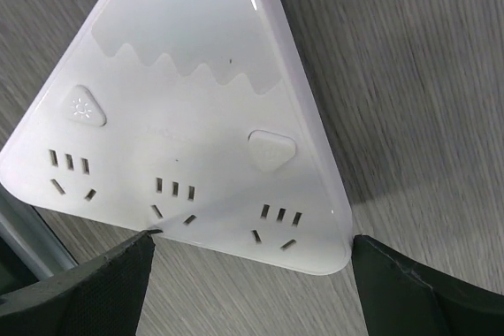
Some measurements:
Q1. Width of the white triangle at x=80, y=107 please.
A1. Edge to edge, the white triangle at x=80, y=107 spans 1.3 cm.

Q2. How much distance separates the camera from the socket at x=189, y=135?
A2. The distance between the lens and the socket at x=189, y=135 is 12.5 cm.

